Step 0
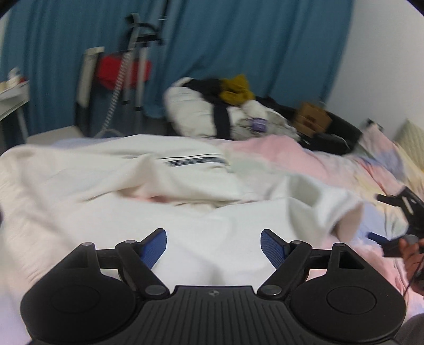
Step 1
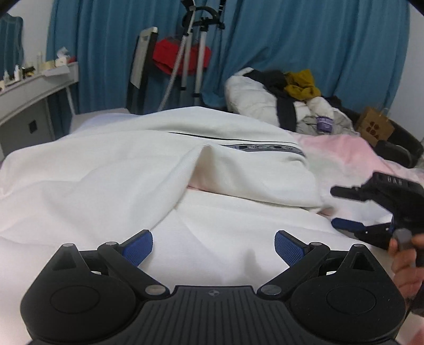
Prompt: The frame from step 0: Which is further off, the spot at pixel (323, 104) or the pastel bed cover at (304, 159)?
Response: It's the spot at pixel (323, 104).

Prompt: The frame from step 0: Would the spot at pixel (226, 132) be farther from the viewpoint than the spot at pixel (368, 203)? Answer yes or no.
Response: yes

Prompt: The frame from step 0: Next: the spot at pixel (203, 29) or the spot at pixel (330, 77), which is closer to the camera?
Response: The closer one is the spot at pixel (203, 29).

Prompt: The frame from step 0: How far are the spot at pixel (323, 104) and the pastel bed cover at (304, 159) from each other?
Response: About 156.6 centimeters.

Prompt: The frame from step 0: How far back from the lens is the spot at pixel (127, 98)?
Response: Roughly 127.1 centimeters from the viewpoint.

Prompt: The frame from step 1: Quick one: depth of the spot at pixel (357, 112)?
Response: I'd estimate 136.6 centimeters.

